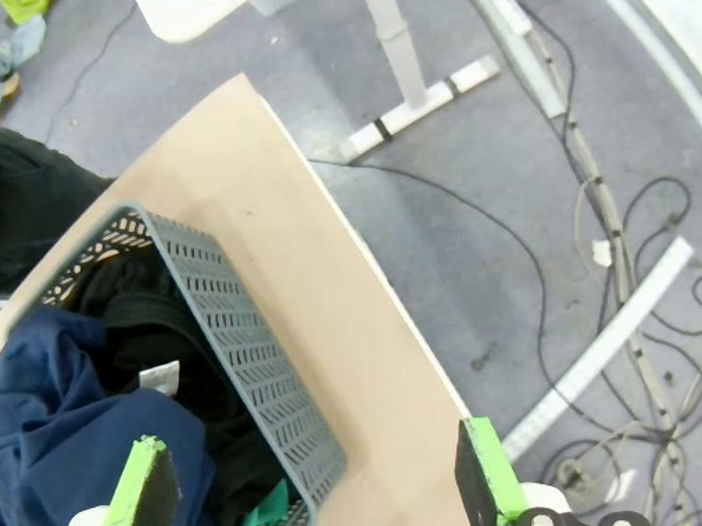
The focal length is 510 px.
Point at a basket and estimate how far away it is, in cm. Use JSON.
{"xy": [260, 371], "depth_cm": 40.0}
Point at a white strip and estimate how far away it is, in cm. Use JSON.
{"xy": [620, 329], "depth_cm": 113.5}
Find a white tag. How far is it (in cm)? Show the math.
Location: (169, 371)
Opposite edges: (139, 378), (178, 378)
Span in pixels = 178 - 139 = 39 px
Actual span ≈ 2.9 cm
Depth = focal length * actual span / span in pixels = 510 * 2.9 / 39 = 37.9 cm
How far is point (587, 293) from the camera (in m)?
1.172
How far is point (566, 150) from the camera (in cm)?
117.0
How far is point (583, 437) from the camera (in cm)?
118.1
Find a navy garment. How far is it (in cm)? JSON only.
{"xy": [56, 437], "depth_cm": 27.1}
